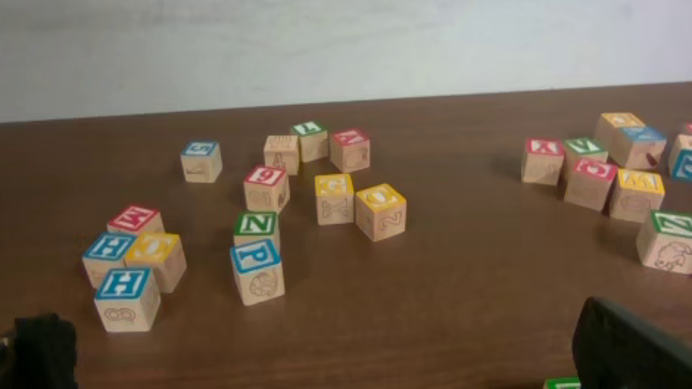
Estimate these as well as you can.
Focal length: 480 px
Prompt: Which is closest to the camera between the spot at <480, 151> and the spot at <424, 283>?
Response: spot at <424, 283>

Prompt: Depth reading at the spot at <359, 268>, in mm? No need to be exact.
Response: 361

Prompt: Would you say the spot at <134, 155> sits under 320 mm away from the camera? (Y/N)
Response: N

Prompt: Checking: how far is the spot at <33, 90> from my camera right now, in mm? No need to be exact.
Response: 571

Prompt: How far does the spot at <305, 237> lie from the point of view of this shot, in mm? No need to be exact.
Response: 391

